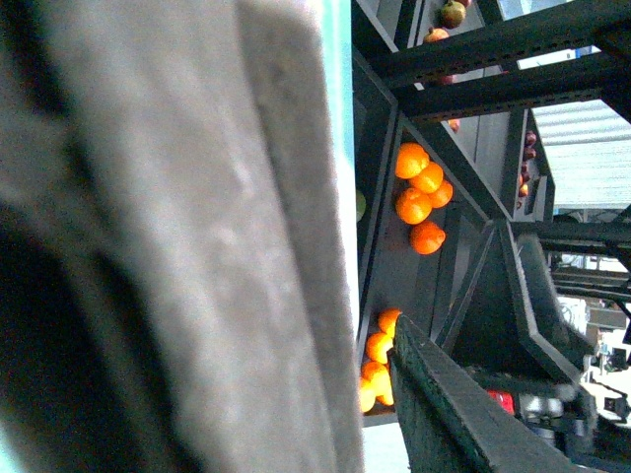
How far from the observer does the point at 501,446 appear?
5.9cm

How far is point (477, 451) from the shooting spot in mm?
60

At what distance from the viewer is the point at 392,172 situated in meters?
0.897

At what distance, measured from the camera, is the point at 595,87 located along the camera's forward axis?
0.681 meters

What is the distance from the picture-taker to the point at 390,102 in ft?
2.910

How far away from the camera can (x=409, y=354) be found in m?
0.081
